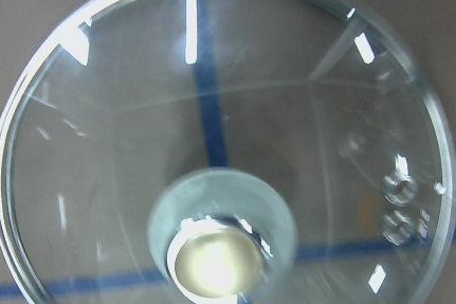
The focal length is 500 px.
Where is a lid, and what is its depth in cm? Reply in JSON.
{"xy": [171, 153], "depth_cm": 23.8}
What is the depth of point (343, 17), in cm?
21.6
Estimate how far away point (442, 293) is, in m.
0.269
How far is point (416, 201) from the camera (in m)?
0.249
